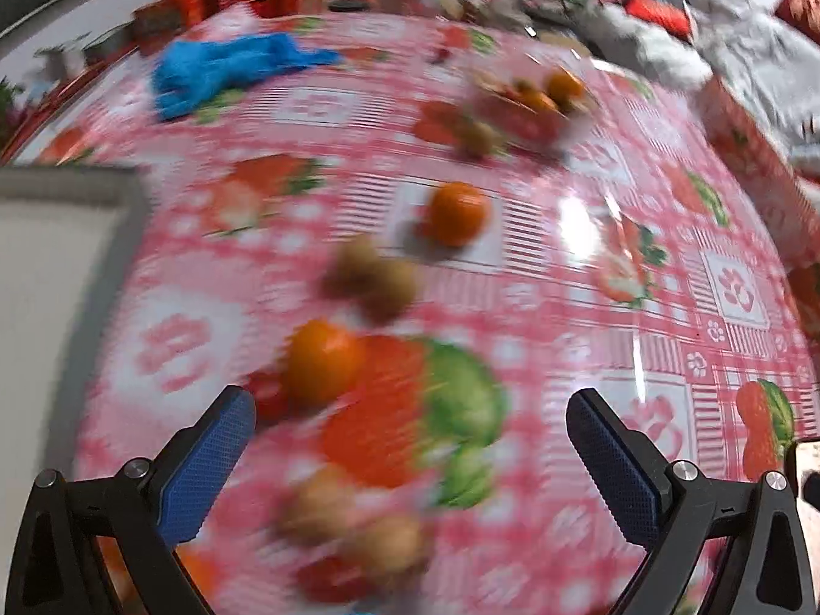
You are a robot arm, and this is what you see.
Operator: A tight bounding box around the dark red tomato at pixel x=264, y=385 must grow to also include the orange at pixel x=457, y=215. Which side edge has to be pushed outward, the right or left one?
1) right 2) left
Robot: 1
Operator: If the robot shifts sideways to the camera's left, does it go away from or toward the dark red tomato at pixel x=264, y=385?
1) away from 2) toward
Robot: 2
Operator: If the photo were read like a map with north at the top, which of the orange at pixel x=457, y=215 or the dark red tomato at pixel x=264, y=385 would be further north?
1) the dark red tomato 2) the orange
Robot: 2
